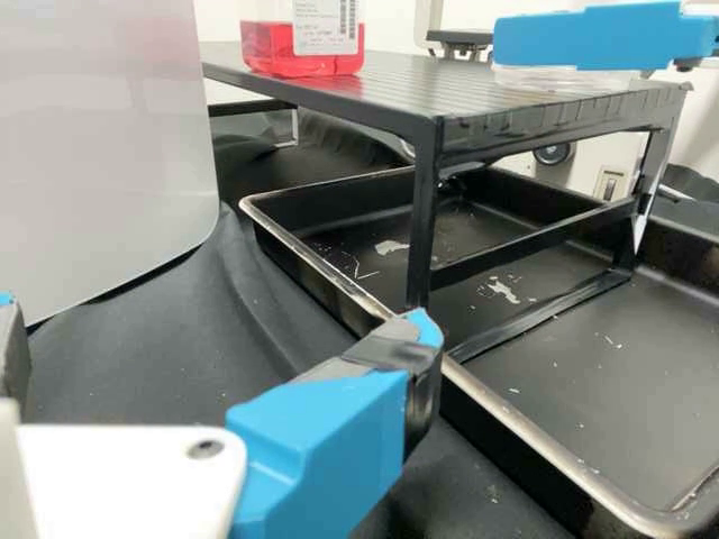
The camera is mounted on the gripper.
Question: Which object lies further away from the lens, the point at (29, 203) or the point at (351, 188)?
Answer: the point at (351, 188)

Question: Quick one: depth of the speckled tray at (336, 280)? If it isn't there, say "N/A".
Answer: 335 mm

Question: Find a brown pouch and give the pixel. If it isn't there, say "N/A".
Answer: N/A

